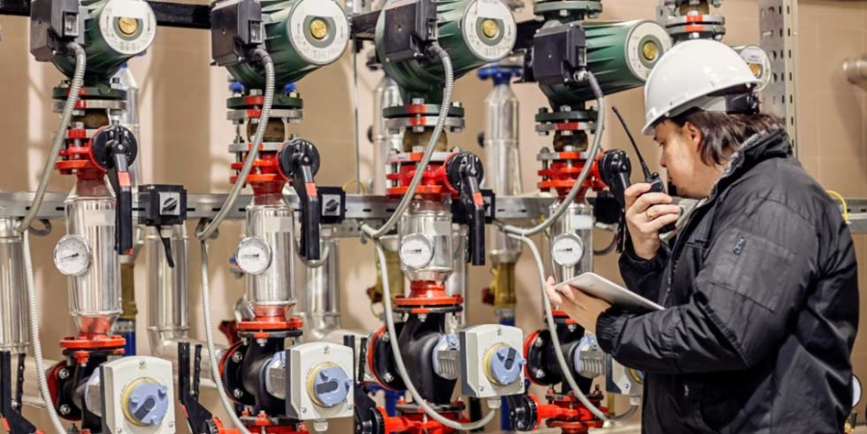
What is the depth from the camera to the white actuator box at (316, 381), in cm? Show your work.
Edges: (320, 341), (320, 420)
True span across the view ≈ 17.3 cm
Span in the image = 420 − 341 = 79 px
Focal length ≈ 1310 px
Depth = focal length × true span / span in the image = 1310 × 17.3 / 79 = 286.9 cm
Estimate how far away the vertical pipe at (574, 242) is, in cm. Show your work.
Edges: (573, 201), (570, 278)
True span across the view ≈ 19.4 cm
Span in the image = √((573 − 570)² + (278 − 201)²) = 77 px
Depth = focal length × true span / span in the image = 1310 × 19.4 / 77 = 330.1 cm
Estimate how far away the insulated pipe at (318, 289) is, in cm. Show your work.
Edges: (323, 238), (326, 336)
True span across the view ≈ 26.2 cm
Span in the image = √((326 − 323)² + (336 − 238)²) = 98 px
Depth = focal length × true span / span in the image = 1310 × 26.2 / 98 = 350.2 cm
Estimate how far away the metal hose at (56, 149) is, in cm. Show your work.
Edges: (79, 43), (29, 228)
True span across the view ≈ 38.1 cm
Span in the image = √((79 − 29)² + (228 − 43)²) = 192 px
Depth = focal length × true span / span in the image = 1310 × 38.1 / 192 = 260.0 cm
